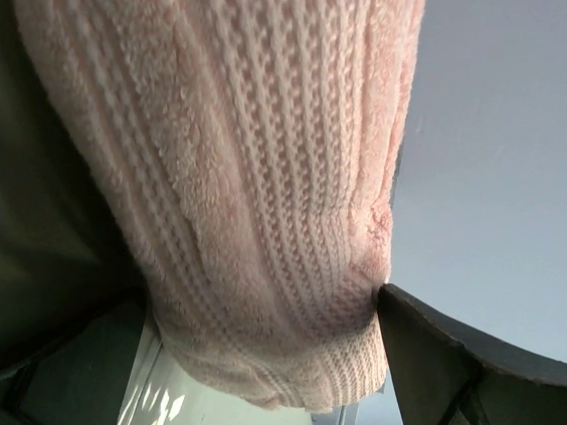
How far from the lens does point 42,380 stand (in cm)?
8.1

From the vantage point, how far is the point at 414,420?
0.356 ft

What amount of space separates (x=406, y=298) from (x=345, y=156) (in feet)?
0.188

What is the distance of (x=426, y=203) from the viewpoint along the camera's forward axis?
23.6cm

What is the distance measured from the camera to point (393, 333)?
129 millimetres

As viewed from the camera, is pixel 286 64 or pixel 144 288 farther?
pixel 144 288

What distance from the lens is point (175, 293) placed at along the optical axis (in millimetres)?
115

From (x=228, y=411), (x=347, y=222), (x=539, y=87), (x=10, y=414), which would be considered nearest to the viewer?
(x=10, y=414)

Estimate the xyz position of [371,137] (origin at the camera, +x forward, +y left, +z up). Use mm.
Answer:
(98, -22, 19)

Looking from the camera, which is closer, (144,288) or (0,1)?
(0,1)

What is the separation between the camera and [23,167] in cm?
9.4

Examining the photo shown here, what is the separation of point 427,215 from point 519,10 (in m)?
0.122

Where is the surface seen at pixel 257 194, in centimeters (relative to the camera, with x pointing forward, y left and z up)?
(9.6, 0.6, 0.4)

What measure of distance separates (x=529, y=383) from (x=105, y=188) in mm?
95

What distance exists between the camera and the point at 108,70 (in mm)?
76

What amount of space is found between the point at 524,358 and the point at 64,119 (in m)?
0.112

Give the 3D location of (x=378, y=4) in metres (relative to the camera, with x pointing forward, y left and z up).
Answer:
(0.079, -0.019, 0.041)

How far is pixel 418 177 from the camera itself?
0.224 m

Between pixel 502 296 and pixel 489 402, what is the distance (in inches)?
9.11

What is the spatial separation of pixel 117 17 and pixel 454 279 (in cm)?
26.9

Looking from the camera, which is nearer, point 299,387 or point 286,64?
point 286,64

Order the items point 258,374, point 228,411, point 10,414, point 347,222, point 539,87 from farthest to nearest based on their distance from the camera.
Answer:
1. point 228,411
2. point 539,87
3. point 258,374
4. point 347,222
5. point 10,414

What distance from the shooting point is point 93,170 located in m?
0.094
